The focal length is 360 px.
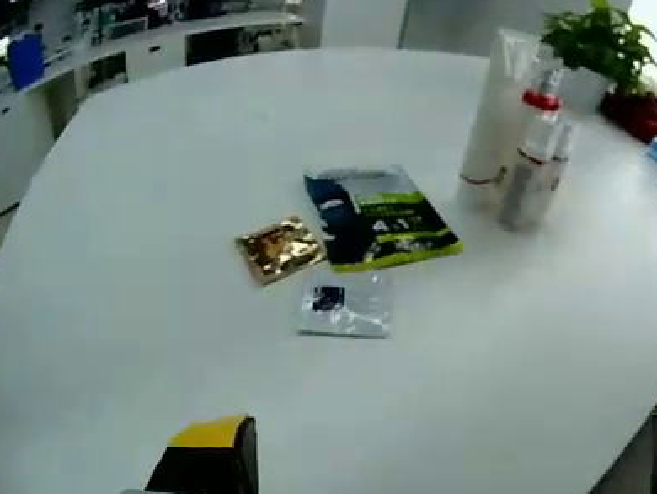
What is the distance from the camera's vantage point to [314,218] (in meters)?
0.334

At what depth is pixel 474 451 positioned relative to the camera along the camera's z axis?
0.167 metres

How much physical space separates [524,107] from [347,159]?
8.37 inches

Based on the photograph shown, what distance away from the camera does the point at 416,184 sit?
1.255 ft

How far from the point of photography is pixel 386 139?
47.4 cm

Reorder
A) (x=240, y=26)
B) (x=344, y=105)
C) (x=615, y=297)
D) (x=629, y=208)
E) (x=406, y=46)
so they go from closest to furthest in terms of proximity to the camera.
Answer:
1. (x=615, y=297)
2. (x=629, y=208)
3. (x=344, y=105)
4. (x=240, y=26)
5. (x=406, y=46)

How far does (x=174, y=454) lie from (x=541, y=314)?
0.265 meters

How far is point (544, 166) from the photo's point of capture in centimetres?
27.2

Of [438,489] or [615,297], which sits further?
[615,297]

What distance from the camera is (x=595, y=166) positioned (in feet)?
1.549

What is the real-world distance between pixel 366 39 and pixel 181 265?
2.890 meters

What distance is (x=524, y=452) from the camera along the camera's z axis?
0.526ft

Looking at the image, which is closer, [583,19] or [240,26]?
[583,19]

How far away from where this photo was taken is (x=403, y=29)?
313.2 cm

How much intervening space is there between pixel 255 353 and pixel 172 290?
0.095 meters

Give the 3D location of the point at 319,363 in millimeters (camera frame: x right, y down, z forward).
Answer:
(-8, 73, 220)

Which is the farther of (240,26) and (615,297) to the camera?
(240,26)

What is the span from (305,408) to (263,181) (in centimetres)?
25.6

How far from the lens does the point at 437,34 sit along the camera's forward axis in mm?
2813

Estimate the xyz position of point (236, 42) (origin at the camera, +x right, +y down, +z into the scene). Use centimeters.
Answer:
(-95.1, -175.9, 274.5)

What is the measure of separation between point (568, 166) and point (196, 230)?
0.524 meters

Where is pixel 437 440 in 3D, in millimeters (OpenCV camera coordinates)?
(56, 111, 175)

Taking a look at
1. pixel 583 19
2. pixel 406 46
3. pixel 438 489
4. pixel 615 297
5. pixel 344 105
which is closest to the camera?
pixel 438 489
